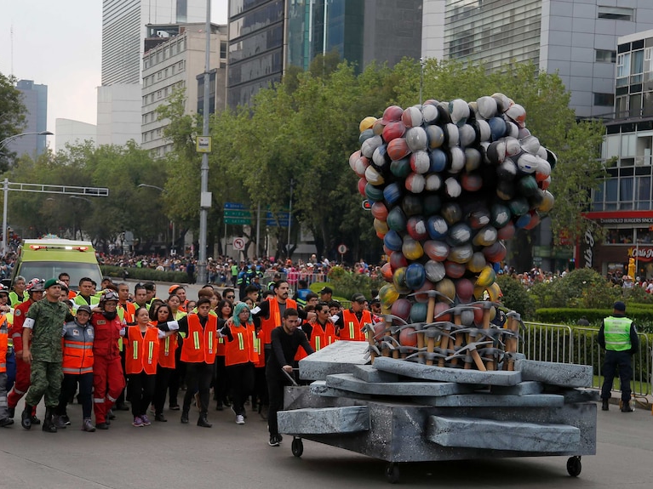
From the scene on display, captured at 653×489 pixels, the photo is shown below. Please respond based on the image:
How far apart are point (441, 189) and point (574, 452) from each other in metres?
2.79

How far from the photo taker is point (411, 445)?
957 centimetres

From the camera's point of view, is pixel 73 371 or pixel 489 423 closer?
pixel 489 423

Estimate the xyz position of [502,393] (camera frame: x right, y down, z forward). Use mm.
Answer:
(1627, 1376, 10007)

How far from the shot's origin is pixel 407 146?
10.4 metres

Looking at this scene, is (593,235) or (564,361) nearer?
(564,361)

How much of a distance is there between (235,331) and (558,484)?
4.95 metres

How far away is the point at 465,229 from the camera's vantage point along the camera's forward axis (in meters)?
10.6

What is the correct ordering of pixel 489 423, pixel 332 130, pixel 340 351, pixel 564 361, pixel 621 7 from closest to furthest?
pixel 489 423
pixel 340 351
pixel 564 361
pixel 332 130
pixel 621 7

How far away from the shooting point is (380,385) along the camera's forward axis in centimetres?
986

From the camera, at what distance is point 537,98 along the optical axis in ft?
166

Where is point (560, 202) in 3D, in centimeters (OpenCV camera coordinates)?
(1144, -204, 5298)

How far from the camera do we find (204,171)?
45.6 m

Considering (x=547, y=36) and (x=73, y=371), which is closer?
(x=73, y=371)

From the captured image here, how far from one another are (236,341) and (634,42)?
170 ft

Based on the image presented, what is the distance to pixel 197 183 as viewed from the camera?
216 ft

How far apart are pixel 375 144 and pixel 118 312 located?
490 centimetres

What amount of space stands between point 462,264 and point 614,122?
52.5 m

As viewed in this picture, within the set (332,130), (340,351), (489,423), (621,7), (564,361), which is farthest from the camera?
(621,7)

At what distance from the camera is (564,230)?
2171 inches

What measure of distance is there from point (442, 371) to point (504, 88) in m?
41.4

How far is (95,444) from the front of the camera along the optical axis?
453 inches

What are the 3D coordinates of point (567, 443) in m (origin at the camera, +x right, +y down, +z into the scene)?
(2.23, 1.85, 10.04)
